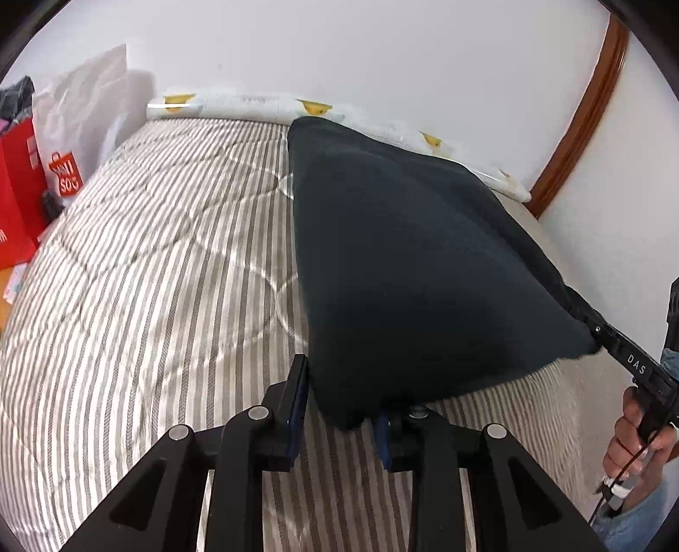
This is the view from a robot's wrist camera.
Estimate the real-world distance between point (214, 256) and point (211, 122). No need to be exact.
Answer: I get 314 millimeters.
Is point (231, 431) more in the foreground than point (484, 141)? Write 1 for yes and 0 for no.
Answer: 1
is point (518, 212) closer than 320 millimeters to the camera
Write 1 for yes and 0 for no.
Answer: 0
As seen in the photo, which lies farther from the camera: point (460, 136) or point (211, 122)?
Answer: point (460, 136)
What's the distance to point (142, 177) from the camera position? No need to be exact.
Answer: 219 millimeters or so.
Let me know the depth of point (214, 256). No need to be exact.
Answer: I'd estimate 181 millimeters.
